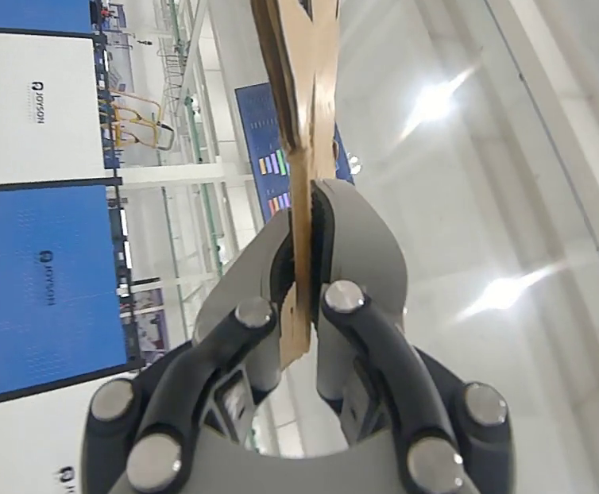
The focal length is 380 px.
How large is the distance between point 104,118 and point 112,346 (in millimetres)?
2143

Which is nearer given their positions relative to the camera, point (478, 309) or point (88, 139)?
point (88, 139)

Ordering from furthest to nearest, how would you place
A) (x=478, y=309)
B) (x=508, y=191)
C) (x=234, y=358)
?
(x=478, y=309)
(x=508, y=191)
(x=234, y=358)

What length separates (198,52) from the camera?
4.579 meters

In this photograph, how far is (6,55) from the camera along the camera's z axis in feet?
10.491

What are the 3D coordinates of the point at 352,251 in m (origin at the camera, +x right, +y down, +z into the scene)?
(0.015, 0.001, 0.101)

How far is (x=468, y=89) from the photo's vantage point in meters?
3.677

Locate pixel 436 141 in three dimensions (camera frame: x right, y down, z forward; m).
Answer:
(1.503, -1.115, 4.005)

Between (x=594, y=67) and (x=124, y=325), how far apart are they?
14.053 feet

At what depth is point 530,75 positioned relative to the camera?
3.005 metres

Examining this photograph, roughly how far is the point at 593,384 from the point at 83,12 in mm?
6013

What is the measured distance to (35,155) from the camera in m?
3.067

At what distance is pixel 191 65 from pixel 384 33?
232.6 centimetres

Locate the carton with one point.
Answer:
(299, 35)

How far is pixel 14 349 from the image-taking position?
2726 millimetres

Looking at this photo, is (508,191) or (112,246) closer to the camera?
(112,246)

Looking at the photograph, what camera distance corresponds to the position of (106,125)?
354.1 cm

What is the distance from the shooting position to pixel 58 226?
2.994 m
